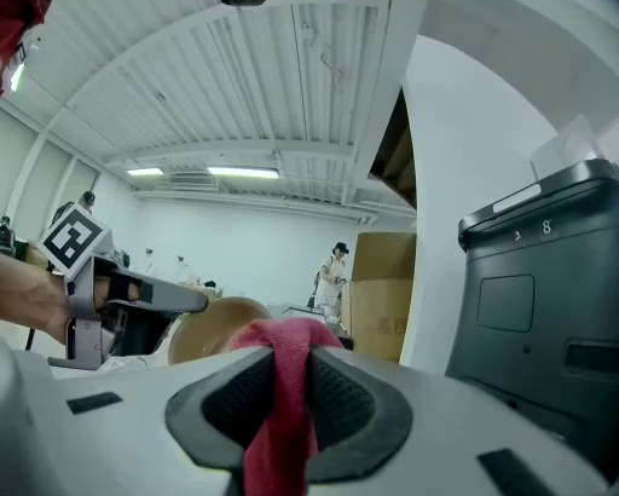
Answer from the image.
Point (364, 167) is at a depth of 92.0 inches.
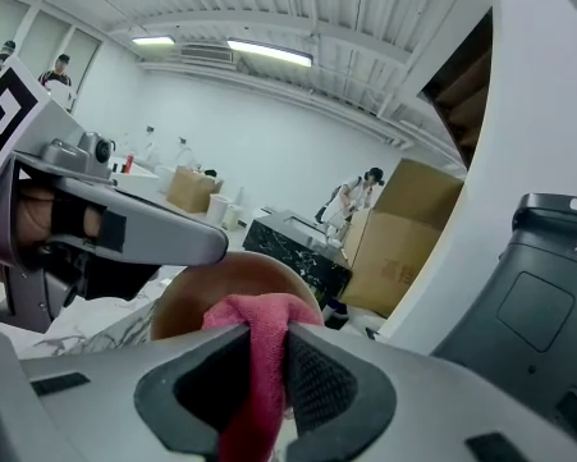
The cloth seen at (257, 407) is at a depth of 3.6 inches.
